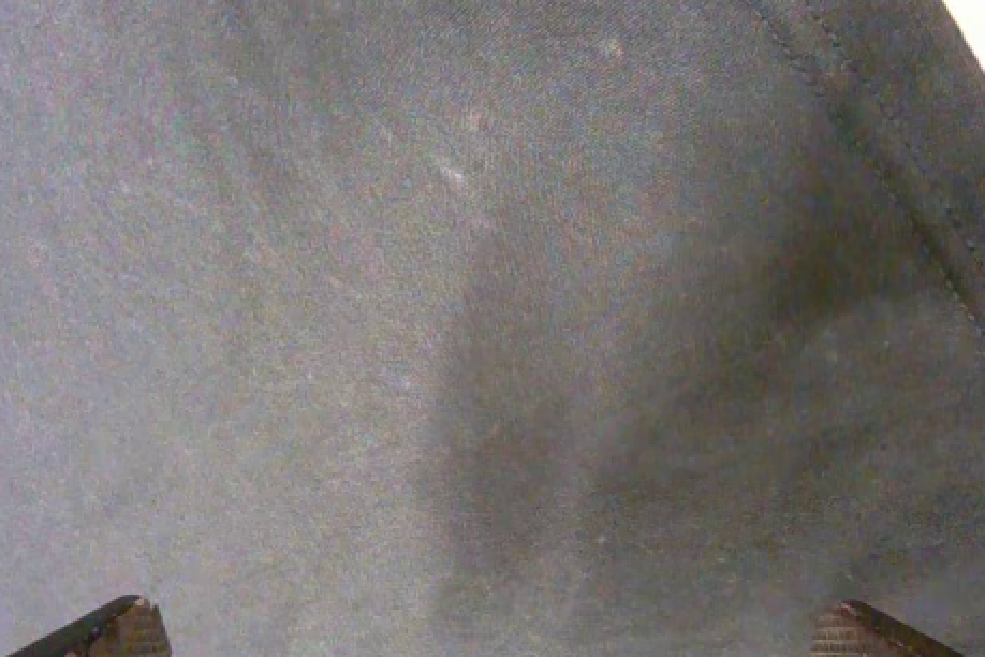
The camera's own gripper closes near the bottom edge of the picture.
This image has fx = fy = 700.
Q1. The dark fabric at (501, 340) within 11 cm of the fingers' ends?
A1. yes

